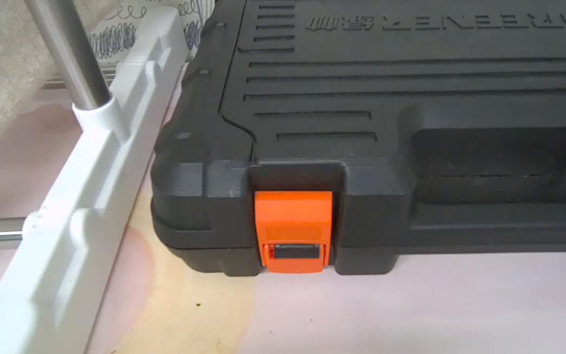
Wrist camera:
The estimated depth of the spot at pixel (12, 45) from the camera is 219 mm.
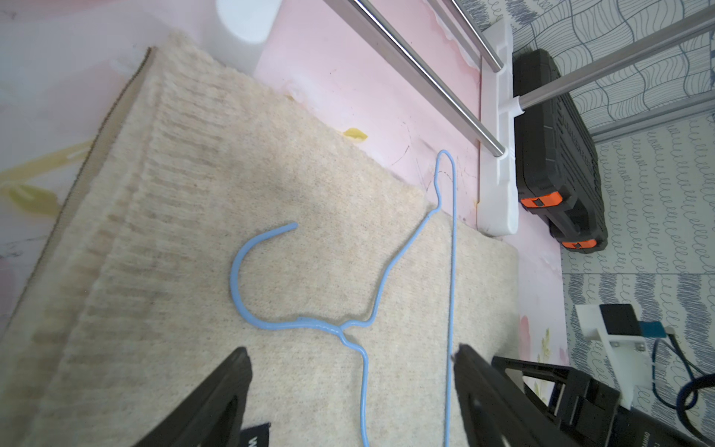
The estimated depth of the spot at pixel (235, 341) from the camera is 134 mm.
